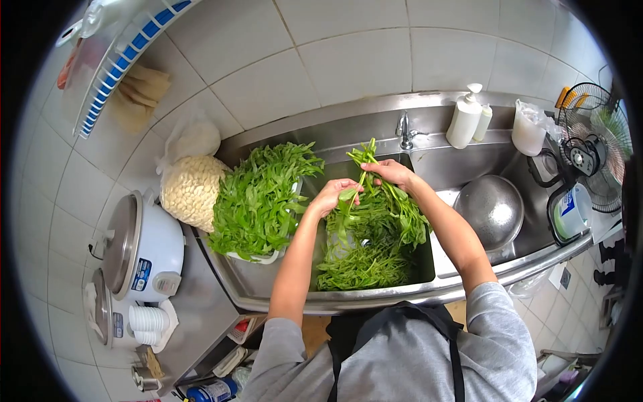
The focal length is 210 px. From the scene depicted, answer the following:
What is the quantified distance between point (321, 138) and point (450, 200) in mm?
678

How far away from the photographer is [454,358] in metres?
0.156

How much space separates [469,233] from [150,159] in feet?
3.322

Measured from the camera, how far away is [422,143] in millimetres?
677

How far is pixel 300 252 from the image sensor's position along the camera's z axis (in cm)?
37.7

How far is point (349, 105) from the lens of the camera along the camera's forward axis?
604mm

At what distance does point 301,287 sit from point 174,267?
0.585m

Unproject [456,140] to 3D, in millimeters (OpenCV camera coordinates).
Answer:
(456, -229, 581)

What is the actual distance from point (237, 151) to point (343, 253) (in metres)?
0.650

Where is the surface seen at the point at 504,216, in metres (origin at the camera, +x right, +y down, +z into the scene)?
(0.680, 0.038, 0.555)

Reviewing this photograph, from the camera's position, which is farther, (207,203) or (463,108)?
(207,203)

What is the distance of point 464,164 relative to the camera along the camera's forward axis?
757 mm

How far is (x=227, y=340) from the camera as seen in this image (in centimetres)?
74.9

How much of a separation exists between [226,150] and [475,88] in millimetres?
893

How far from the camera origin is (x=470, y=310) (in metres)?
0.210

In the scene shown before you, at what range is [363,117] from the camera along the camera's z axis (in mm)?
670

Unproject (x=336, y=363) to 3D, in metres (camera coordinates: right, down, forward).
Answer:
(0.015, 0.214, 0.218)

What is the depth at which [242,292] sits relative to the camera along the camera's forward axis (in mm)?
590

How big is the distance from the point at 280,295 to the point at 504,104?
35.83 inches

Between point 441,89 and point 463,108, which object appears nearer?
point 463,108
